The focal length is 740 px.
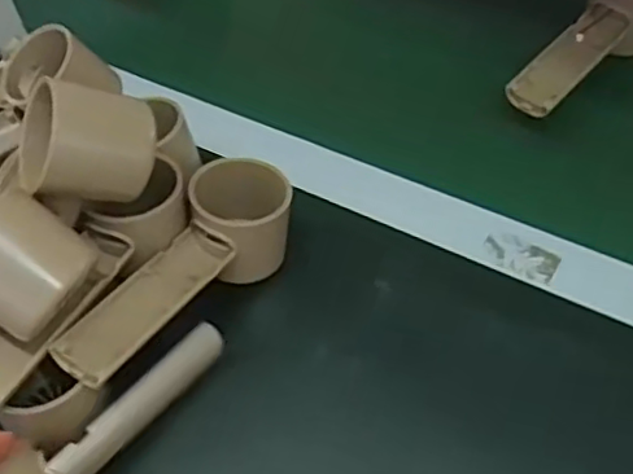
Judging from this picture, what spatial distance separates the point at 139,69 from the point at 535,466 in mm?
550

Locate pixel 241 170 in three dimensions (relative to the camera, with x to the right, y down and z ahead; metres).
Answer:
(-0.043, -0.039, 0.429)

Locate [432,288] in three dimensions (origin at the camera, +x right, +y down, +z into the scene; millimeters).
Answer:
(69, 30, 440)

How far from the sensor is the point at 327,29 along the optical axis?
775 mm

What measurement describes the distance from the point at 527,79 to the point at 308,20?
0.335 m

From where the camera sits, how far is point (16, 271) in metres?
0.333

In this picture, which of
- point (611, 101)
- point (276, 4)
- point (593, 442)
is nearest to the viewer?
point (593, 442)

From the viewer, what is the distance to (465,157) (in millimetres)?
751

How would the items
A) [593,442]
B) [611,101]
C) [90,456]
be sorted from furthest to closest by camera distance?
[611,101] → [593,442] → [90,456]

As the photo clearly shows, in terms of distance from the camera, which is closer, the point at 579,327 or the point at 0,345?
the point at 0,345

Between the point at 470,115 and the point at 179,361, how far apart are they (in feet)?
1.532

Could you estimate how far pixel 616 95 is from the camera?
693mm

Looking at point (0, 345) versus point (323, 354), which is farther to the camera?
point (323, 354)

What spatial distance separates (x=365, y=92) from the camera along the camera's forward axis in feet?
2.582

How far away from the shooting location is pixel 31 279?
13.20 inches

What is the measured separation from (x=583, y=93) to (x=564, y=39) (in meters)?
0.210

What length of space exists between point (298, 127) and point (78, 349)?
47.3cm

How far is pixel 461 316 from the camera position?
0.438 m

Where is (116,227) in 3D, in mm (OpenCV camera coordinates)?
(-109, -5, 403)

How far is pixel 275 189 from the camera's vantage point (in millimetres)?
422

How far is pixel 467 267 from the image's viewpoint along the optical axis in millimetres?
444

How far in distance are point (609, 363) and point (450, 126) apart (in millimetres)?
393

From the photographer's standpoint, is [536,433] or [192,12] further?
[192,12]
